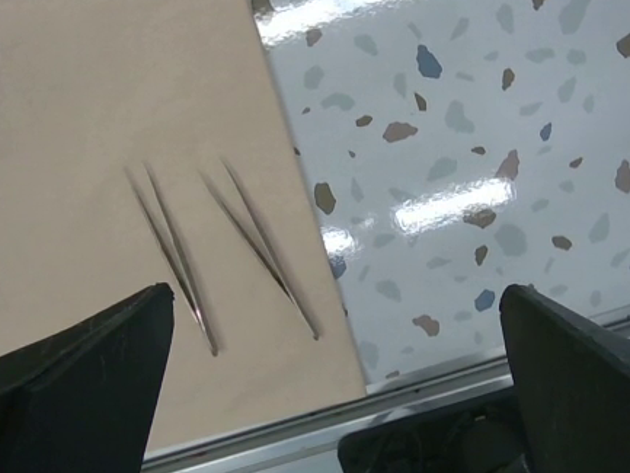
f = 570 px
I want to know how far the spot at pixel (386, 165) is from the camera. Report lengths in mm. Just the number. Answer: 354
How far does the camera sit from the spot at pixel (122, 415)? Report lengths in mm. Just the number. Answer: 118
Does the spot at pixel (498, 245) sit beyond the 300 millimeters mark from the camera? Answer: Yes.
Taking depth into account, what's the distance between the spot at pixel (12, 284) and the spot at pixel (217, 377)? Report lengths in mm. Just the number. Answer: 145
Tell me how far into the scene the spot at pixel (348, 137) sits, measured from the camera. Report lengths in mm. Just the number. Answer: 351
